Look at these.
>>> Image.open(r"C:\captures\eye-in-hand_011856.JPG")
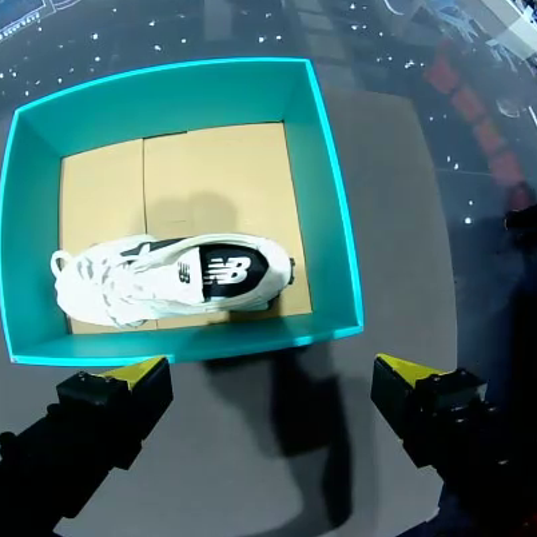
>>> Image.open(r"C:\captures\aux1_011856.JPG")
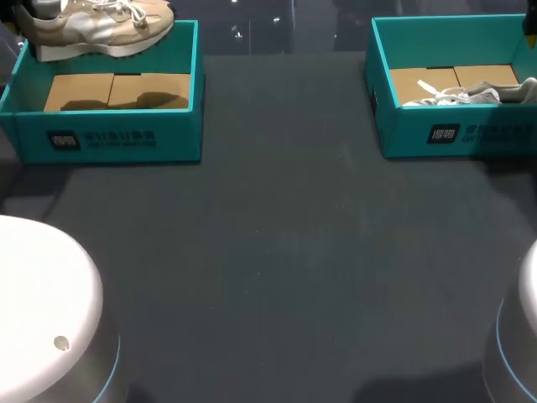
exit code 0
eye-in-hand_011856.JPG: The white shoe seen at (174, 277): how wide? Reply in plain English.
A gripper closing on the white shoe seen at (174, 277) needs an opening of about 78 mm.

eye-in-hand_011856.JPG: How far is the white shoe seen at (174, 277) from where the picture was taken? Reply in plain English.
The camera is separated from the white shoe seen at (174, 277) by 262 mm.

